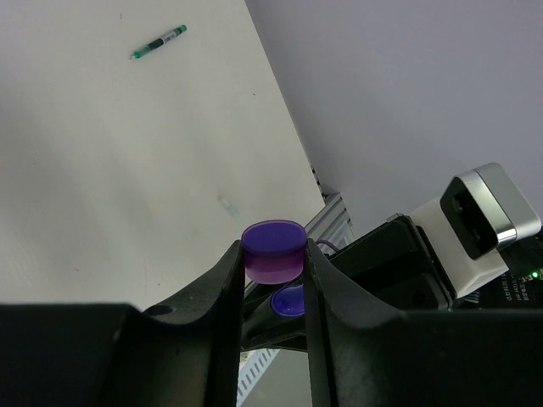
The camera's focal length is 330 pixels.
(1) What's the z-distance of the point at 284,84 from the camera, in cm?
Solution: approx. 74.0 cm
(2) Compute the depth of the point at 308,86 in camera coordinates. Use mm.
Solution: approx. 715 mm
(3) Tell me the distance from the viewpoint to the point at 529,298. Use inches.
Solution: approx. 8.5 in
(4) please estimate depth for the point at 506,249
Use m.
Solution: approx. 0.171 m
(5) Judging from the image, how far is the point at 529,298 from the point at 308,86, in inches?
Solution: approx. 23.6 in
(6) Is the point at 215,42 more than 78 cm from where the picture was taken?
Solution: no
